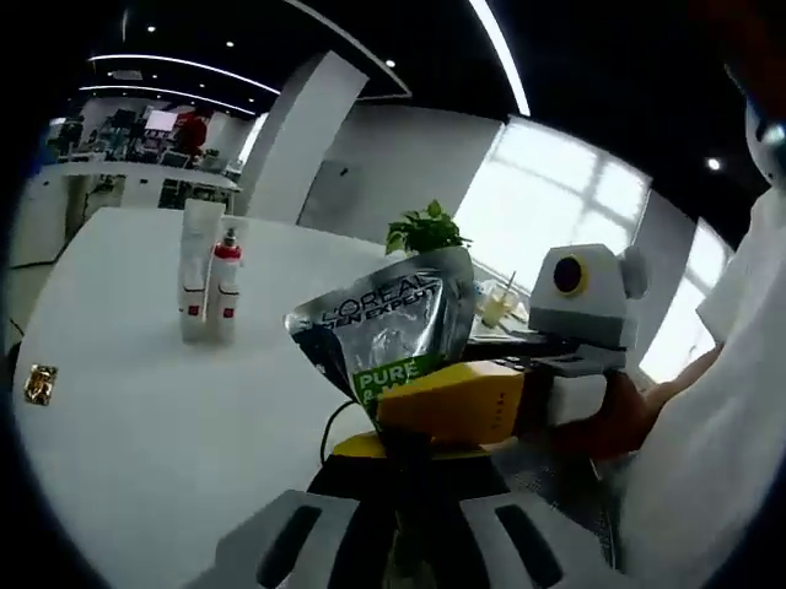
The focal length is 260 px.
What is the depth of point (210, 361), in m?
0.264
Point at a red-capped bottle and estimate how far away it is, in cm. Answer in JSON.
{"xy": [229, 276], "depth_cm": 28.2}
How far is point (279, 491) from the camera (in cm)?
17.5
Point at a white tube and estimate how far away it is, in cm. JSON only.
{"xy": [200, 273], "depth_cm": 25.1}
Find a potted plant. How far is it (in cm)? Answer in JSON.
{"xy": [425, 228], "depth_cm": 110.5}
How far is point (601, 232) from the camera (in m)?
1.858
